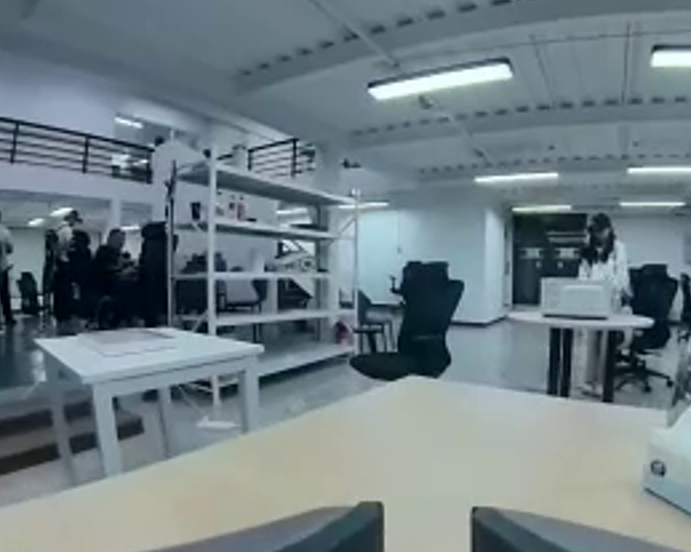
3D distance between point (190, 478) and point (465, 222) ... 505cm.
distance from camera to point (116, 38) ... 287cm.
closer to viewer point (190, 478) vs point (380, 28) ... Point (190, 478).
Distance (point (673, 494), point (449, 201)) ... 520cm.
